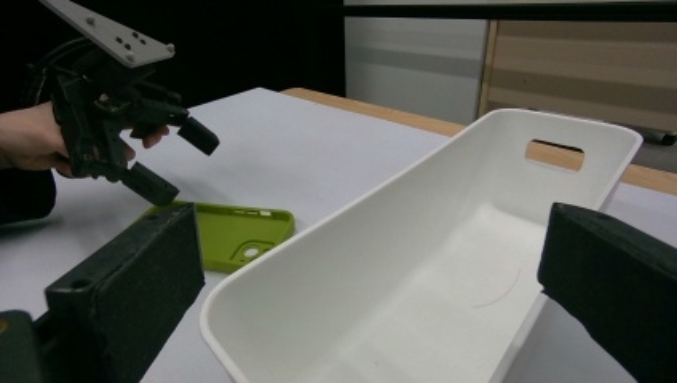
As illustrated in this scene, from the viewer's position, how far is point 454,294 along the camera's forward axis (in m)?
0.240

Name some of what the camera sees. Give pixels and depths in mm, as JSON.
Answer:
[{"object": "case", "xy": [232, 232], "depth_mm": 318}]

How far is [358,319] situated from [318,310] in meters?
0.042

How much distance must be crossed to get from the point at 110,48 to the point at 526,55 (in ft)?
4.696

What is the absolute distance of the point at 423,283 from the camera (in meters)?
0.250

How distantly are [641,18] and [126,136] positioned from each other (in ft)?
3.662

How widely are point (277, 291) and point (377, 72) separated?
5.773ft

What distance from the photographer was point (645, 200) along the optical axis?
0.316 meters

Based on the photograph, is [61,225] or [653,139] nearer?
[61,225]

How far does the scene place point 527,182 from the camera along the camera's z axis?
0.950 feet

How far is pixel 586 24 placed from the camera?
114.8cm

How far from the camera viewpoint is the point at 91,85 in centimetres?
27.5

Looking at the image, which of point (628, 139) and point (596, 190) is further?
point (596, 190)

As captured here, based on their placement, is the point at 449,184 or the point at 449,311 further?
the point at 449,184

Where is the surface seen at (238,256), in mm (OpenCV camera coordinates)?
(-83, 55, 291)

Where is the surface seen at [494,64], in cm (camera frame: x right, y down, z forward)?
(63.5, -51.3, 140.2)

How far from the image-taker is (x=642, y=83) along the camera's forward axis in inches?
43.46

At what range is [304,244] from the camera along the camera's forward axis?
0.532ft
